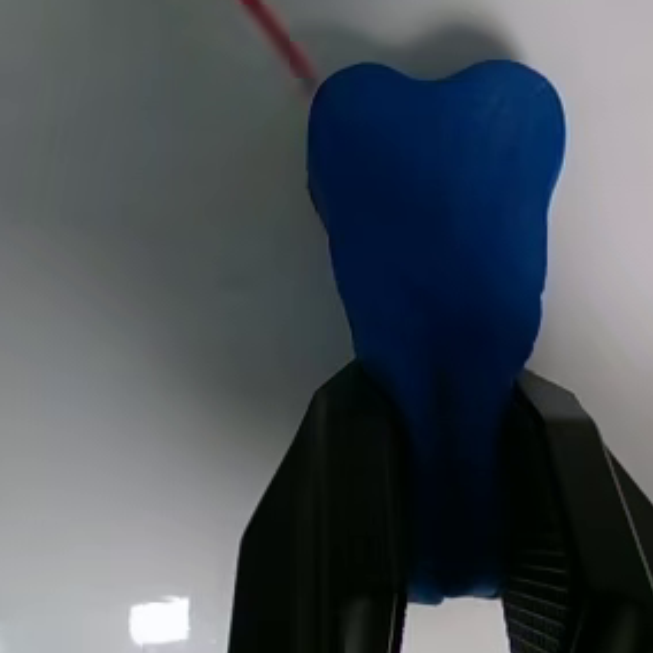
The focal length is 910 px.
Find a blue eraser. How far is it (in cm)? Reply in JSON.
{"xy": [433, 173], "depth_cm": 11.8}
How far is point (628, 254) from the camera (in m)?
0.15
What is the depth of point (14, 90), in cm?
13.6
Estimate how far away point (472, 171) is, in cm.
11.8
